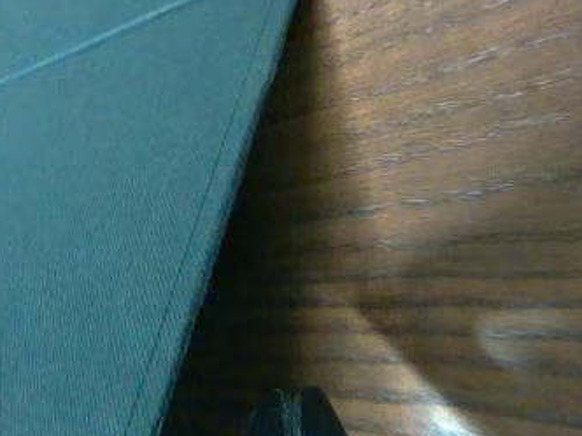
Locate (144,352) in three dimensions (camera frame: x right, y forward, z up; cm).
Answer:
(-2.5, 9.8, -2.3)

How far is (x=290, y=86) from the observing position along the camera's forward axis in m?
0.133

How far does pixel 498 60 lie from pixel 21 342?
11.2 cm

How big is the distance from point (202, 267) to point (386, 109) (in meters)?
0.050

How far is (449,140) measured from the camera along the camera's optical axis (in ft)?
0.356

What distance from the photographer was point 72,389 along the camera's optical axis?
0.104m

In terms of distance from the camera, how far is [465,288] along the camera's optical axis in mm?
106

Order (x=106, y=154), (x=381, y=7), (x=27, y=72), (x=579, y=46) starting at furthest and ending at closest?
(x=27, y=72)
(x=106, y=154)
(x=381, y=7)
(x=579, y=46)

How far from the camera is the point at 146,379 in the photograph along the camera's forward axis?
0.094m

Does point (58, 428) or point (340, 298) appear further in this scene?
point (340, 298)

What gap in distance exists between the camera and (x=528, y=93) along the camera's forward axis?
0.100m

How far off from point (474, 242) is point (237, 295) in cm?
6.1

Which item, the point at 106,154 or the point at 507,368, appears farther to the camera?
the point at 106,154

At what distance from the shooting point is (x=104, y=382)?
10.0 cm

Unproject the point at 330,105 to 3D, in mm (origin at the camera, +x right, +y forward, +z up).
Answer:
(9, 126, 25)

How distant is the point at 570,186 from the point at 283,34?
0.065 m

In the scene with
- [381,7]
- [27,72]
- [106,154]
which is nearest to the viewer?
[381,7]

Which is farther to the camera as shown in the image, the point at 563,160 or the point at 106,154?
the point at 106,154

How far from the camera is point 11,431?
0.108 metres

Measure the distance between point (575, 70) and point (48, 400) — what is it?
0.111m

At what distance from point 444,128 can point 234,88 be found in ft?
0.145

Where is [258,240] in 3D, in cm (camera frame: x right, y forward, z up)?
(-0.8, 13.8, -0.6)

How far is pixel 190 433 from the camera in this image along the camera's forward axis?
15.1 cm
